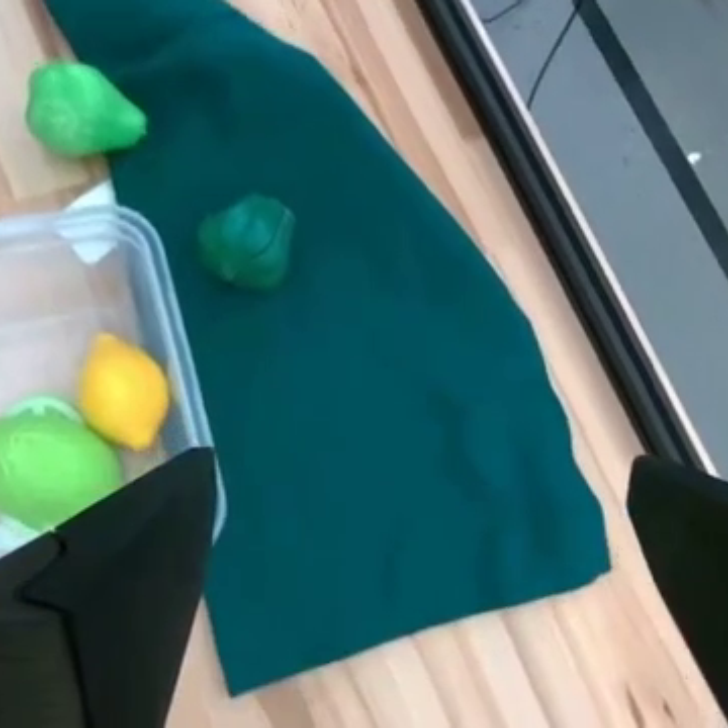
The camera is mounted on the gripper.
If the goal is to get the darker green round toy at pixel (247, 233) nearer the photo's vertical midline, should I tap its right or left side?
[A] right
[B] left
B

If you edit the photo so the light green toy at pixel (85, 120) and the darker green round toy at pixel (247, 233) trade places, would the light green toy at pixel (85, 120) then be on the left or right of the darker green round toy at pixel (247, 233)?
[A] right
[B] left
A

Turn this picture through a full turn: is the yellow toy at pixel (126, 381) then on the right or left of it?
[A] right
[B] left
B

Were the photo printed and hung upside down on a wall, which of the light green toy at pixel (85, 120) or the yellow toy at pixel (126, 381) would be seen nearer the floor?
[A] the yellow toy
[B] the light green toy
B

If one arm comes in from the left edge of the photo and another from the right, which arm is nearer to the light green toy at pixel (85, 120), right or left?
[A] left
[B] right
A

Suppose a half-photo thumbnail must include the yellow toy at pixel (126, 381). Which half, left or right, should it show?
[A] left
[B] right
A

